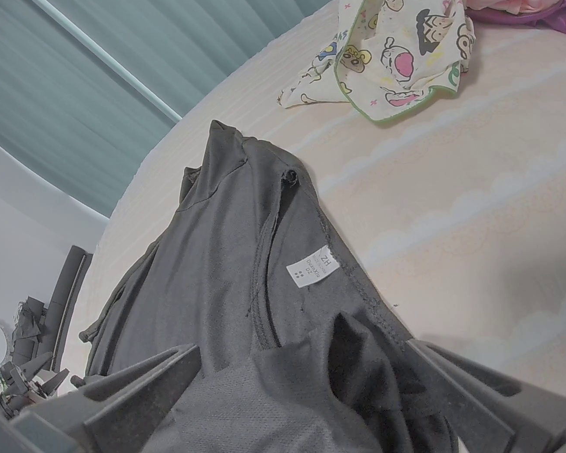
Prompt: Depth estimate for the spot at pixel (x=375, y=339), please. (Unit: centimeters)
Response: 10.3cm from the camera.

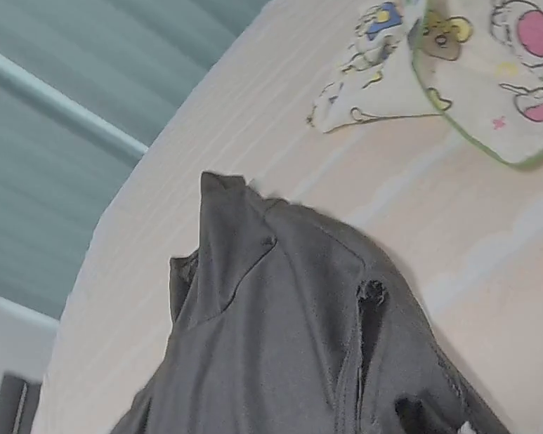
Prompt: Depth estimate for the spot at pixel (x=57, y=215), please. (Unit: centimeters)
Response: 187.3cm from the camera.

